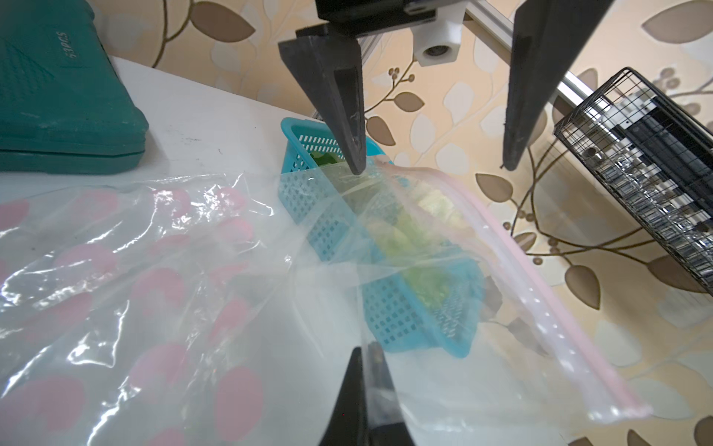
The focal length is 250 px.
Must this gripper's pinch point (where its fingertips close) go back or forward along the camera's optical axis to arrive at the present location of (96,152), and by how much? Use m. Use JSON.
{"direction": "forward", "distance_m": 0.131}

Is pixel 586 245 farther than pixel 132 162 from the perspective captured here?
Yes

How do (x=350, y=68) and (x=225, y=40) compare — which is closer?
(x=350, y=68)

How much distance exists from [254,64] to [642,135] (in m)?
0.671

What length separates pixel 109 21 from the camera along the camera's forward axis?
1.213 feet

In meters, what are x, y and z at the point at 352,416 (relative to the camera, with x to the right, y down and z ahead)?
(-0.002, 0.048, 0.064)

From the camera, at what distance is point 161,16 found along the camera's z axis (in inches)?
15.80

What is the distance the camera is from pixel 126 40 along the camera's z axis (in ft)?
1.300

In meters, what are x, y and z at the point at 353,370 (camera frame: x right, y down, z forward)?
(-0.003, 0.046, 0.080)

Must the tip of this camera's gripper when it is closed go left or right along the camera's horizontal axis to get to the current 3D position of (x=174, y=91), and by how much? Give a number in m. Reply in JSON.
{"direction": "left", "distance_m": 0.299}

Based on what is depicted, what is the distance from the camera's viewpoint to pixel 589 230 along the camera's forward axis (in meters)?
0.482

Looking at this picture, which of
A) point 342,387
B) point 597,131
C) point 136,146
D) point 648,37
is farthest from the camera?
point 648,37

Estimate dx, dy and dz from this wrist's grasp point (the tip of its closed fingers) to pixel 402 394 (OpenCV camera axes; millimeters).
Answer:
(53, 165, 234)

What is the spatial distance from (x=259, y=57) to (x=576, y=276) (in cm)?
79.0

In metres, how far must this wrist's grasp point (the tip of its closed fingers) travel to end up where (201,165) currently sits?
0.345

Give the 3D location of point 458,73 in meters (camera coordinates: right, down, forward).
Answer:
(0.222, -0.312, 0.577)

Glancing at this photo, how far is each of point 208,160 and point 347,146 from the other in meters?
0.297

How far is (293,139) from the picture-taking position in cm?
33.0

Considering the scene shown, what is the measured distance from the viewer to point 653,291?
0.456 metres

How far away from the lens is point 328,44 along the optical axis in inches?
4.79

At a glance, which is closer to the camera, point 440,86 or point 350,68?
point 350,68

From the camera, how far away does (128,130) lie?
0.781 ft

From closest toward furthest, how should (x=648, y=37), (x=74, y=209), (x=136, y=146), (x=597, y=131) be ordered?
1. (x=74, y=209)
2. (x=136, y=146)
3. (x=597, y=131)
4. (x=648, y=37)

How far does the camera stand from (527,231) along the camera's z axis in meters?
0.531

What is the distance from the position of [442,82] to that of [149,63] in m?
0.588

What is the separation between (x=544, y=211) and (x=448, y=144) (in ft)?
0.792

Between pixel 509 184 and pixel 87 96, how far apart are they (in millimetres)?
651
